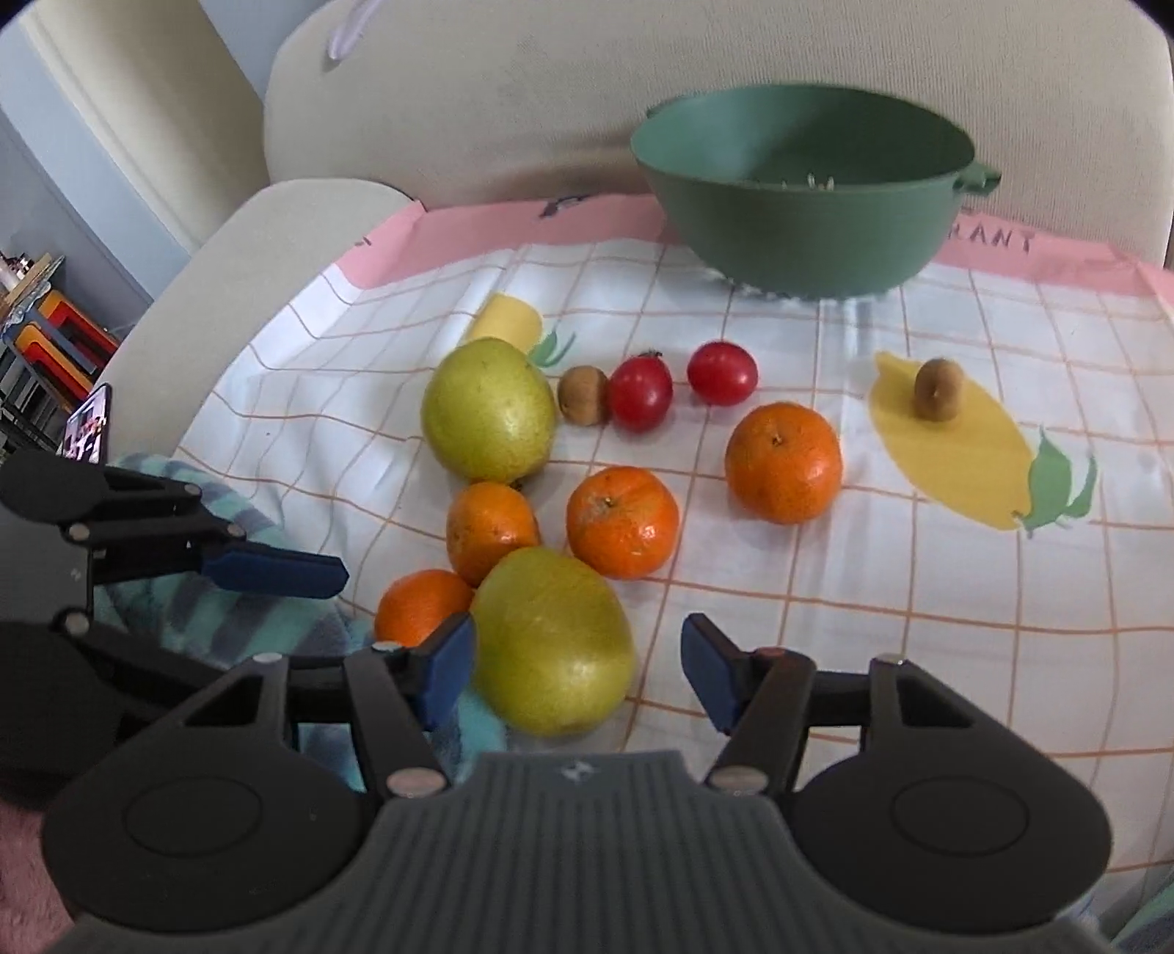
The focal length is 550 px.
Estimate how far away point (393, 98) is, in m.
0.418
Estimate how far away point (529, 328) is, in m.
0.320
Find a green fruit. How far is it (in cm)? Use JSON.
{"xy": [556, 650], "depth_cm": 16.8}
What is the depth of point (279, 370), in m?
0.383
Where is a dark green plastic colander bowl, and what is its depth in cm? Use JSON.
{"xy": [727, 160], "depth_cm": 32.1}
